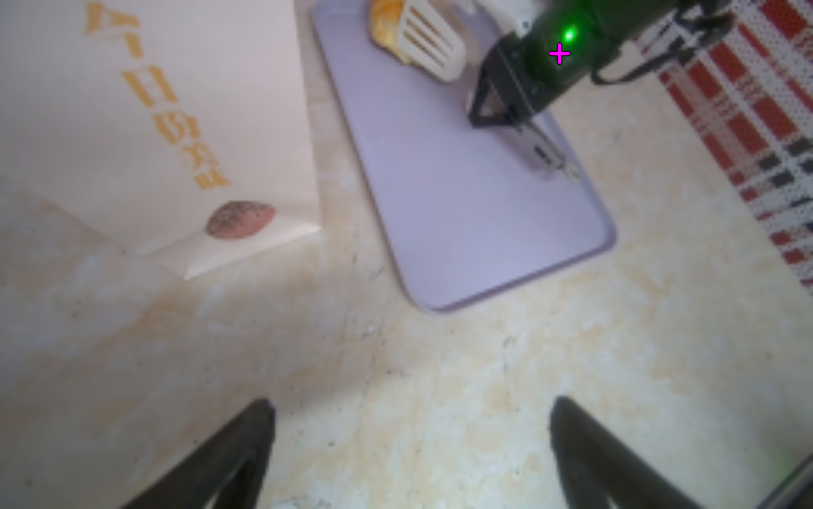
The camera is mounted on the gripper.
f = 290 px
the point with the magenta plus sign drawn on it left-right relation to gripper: Right.
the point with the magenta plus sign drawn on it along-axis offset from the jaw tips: 7.8 inches.
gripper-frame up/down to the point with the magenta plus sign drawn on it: Up by 4.6 inches.
